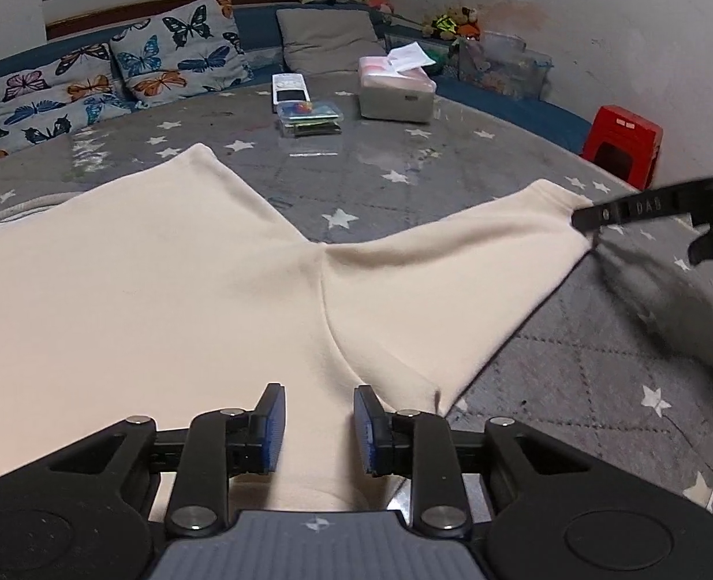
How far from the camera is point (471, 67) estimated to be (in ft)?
6.300

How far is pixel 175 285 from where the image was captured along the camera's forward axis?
231 mm

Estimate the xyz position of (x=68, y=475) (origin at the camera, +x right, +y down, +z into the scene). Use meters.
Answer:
(-0.051, 0.034, 0.059)

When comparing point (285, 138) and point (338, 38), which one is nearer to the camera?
point (285, 138)

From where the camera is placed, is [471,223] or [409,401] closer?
[409,401]

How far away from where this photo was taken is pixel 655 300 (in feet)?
0.867

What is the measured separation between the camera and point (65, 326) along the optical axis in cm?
19.8

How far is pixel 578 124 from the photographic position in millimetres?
1709

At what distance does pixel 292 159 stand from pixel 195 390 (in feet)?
0.846

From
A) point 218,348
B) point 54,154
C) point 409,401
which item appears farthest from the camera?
point 54,154

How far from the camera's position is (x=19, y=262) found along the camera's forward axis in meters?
0.236

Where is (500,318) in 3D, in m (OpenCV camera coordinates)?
(0.080, 0.016, 0.228)

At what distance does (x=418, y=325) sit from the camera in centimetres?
21.8

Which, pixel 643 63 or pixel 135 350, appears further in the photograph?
pixel 643 63

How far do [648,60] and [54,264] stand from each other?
2.222m

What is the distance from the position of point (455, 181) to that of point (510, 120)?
4.754 feet

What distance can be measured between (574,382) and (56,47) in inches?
82.51

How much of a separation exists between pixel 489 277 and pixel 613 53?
81.46 inches

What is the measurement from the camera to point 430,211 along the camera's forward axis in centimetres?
32.0

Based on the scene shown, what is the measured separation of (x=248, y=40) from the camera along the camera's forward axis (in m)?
1.878

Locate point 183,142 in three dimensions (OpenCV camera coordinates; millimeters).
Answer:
(-178, -155, 404)

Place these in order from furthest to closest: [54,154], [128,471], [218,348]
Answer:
[54,154]
[218,348]
[128,471]

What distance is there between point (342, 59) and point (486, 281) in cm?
218.3
